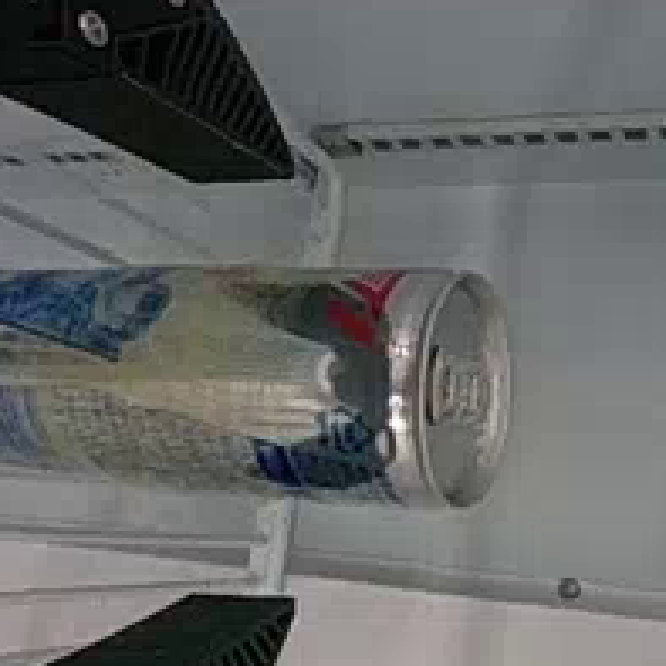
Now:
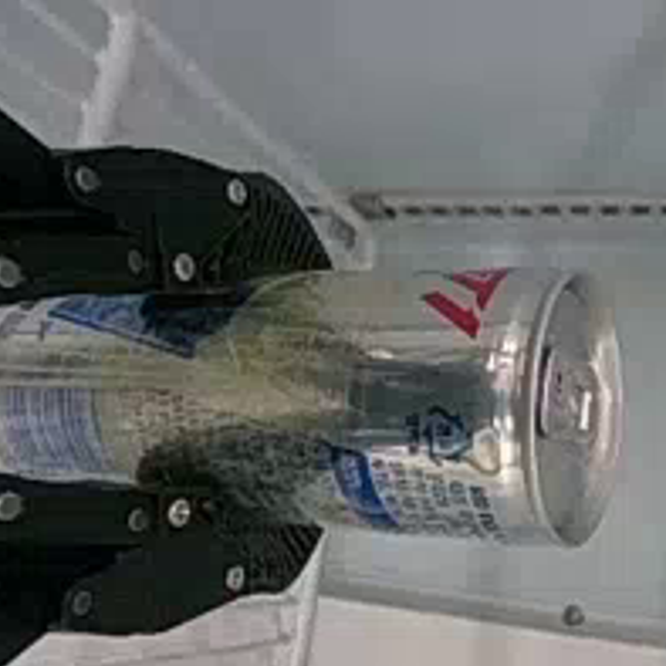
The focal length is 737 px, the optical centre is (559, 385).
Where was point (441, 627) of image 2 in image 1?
[421, 604]
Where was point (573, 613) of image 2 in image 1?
[568, 587]
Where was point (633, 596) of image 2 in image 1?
[634, 566]
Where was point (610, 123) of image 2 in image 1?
[598, 19]
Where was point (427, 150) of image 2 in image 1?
[392, 65]
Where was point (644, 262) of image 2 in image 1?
[639, 198]
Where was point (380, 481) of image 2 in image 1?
moved
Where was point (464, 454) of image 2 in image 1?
moved
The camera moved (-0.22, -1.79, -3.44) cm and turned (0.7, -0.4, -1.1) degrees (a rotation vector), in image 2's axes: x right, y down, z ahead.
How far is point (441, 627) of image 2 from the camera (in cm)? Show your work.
In image 1: (421, 604)
Lens distortion: small
Without the rotation = (421, 604) rotated by (-0.7, 0.4, 1.1) degrees = (422, 611)
Disparity in x = 422 − 441 = -19 px
Pixels from centre = 422 − 559 = -137 px
Depth = (focal length × move right − pixels from centre × move ahead) / disparity = (737 × (-0.22) − (-137) × (-3.44)) / (-19) = (-162.14 − 471.28) / (-19) = -633.42 / (-19) = 33.3 cm
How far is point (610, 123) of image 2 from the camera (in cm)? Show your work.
In image 1: (598, 19)
Lens distortion: small
Without the rotation = (598, 19) rotated by (-0.7, 0.4, 1.1) degrees = (610, 31)
Disparity in y = 31 − 123 = -92 px
Pixels from centre = 31 − 385 = -354 px
Depth = (focal length × move down − pixels from centre × move ahead) / disparity = (737 × (-1.79) − (-354) × (-3.44)) / (-92) = (-1319.23 − 1217.76) / (-92) = -2536.99 / (-92) = 27.6 cm
